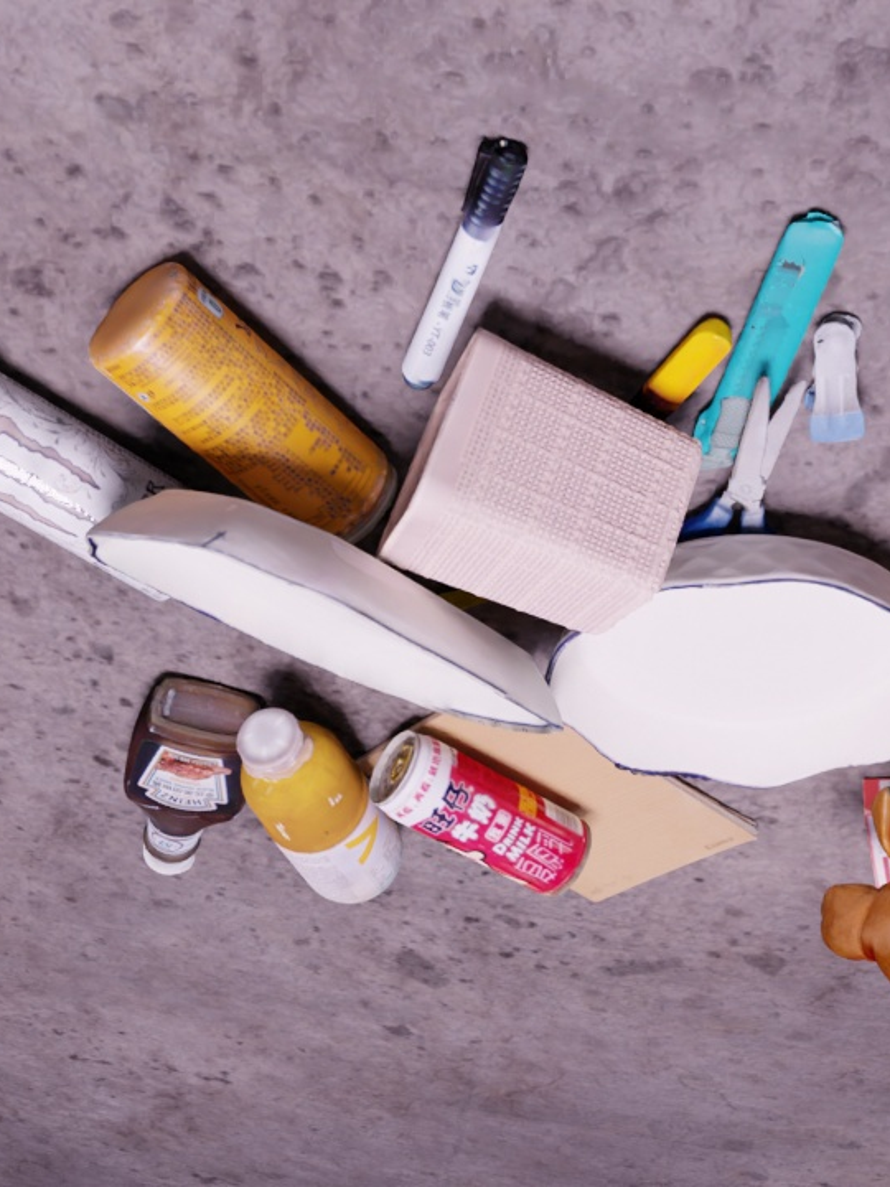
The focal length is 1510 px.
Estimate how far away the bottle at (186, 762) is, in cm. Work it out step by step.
Edge pixels: (206, 679), (165, 874)
Real size ≈ 12.8 cm
Size in the image = √((206 - 165)² + (874 - 679)²) = 199 px
Distance = focal length × real size / size in the image = 1510 × 12.8 / 199 = 97.1 cm
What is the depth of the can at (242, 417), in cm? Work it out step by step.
Edge pixels: (114, 300), (377, 524)
Real size ≈ 15.6 cm
Size in the image = √((377 - 114)² + (524 - 300)²) = 345 px
Distance = focal length × real size / size in the image = 1510 × 15.6 / 345 = 68.3 cm
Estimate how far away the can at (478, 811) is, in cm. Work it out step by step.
Edge pixels: (377, 760), (582, 863)
Real size ≈ 13.9 cm
Size in the image = √((582 - 377)² + (863 - 760)²) = 229 px
Distance = focal length × real size / size in the image = 1510 × 13.9 / 229 = 91.7 cm
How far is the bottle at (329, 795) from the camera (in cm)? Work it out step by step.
Edge pixels: (252, 713), (379, 895)
Real size ≈ 13.4 cm
Size in the image = √((379 - 252)² + (895 - 713)²) = 222 px
Distance = focal length × real size / size in the image = 1510 × 13.4 / 222 = 91.1 cm
